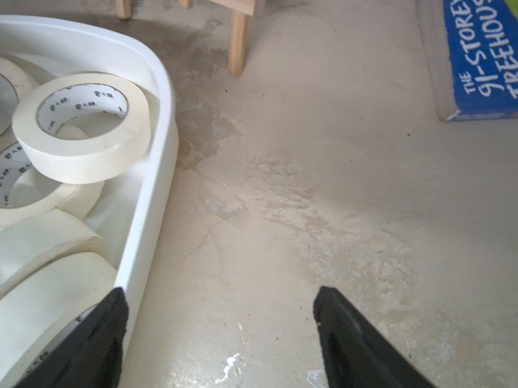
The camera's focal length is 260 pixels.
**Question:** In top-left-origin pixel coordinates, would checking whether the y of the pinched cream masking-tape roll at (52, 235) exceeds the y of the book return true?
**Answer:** Yes.

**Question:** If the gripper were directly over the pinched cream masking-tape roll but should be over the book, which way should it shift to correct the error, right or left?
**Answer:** Right.

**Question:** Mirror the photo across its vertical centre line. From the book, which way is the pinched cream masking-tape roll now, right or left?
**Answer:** Right.

